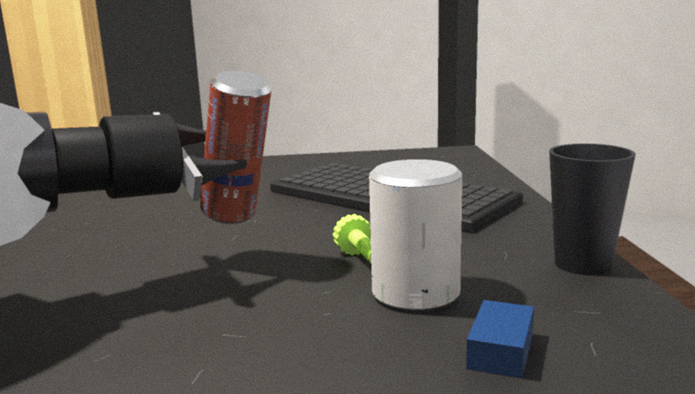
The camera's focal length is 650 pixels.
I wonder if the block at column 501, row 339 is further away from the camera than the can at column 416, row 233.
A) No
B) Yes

A

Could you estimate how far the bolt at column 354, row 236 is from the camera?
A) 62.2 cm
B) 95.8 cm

A

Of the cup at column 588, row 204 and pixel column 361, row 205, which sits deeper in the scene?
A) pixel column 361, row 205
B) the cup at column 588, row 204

A

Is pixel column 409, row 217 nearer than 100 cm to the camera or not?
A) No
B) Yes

B

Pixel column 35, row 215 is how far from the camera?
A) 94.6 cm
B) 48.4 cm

B

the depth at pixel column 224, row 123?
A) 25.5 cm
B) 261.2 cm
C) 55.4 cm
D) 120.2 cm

C

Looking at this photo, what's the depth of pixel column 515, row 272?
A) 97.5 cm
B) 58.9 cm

B

